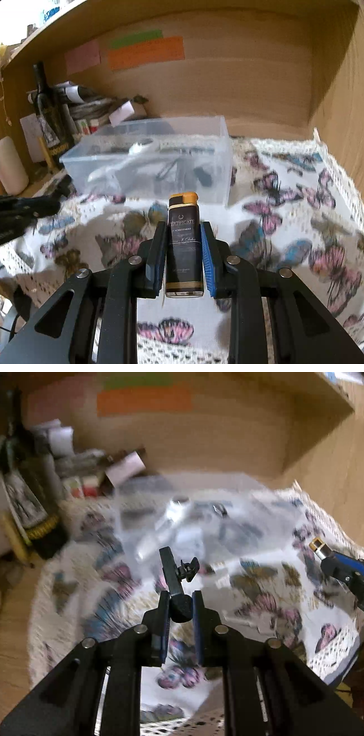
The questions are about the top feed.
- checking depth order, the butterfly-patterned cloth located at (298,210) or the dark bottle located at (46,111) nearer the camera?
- the butterfly-patterned cloth
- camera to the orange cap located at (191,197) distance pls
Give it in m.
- 0.133 m
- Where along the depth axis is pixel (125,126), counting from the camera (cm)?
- 34.7 cm
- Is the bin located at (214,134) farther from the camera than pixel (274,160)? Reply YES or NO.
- YES
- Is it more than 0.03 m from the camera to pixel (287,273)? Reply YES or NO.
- YES
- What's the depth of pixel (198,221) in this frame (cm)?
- 11.8 cm
